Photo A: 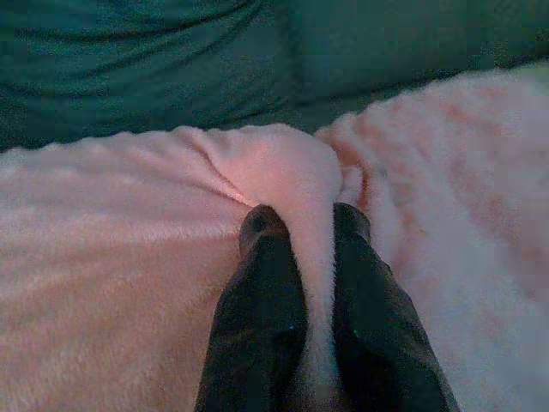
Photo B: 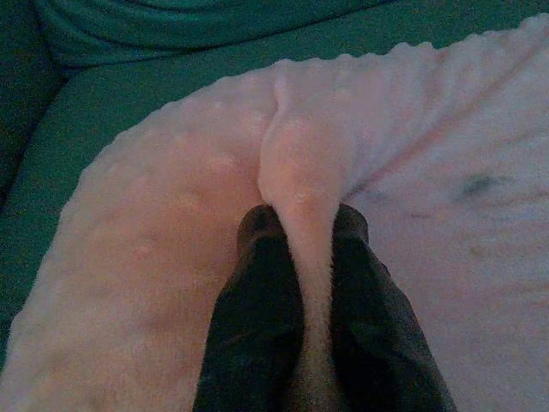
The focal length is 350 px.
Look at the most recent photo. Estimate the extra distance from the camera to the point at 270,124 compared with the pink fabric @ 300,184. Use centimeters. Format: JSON {"estimate_cm": 3.4}
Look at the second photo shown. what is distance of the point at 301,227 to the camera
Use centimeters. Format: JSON {"estimate_cm": 7.0}
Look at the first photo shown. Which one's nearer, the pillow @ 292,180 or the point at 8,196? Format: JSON {"estimate": "pillow @ 292,180"}
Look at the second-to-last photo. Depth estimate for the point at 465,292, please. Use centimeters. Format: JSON {"estimate_cm": 9.2}
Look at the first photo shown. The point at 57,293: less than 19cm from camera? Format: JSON {"estimate": true}
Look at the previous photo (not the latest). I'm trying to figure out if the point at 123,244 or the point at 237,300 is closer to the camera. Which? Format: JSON {"estimate": "point at 237,300"}
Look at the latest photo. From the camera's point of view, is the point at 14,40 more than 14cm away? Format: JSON {"estimate": true}
